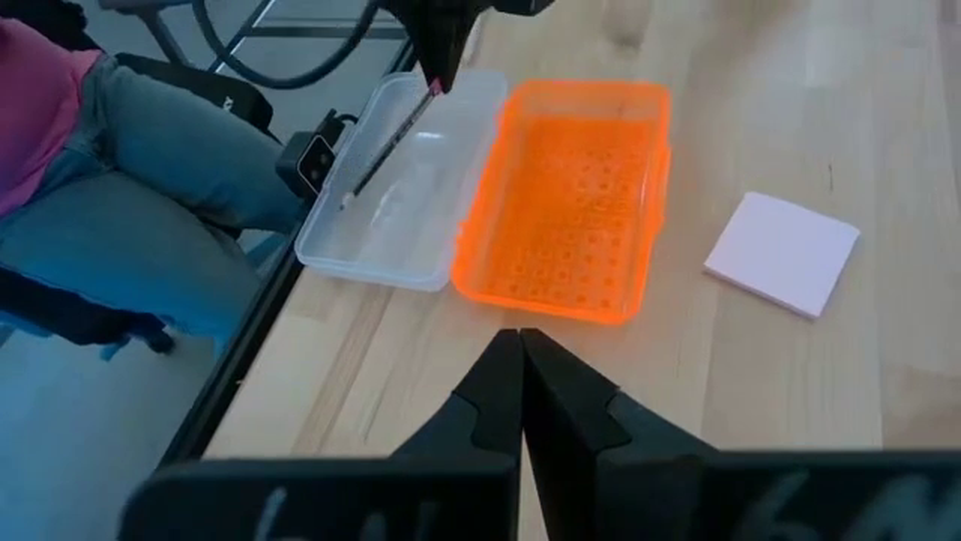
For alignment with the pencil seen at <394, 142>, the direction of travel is left.
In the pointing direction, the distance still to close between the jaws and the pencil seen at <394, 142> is 39.3 cm.
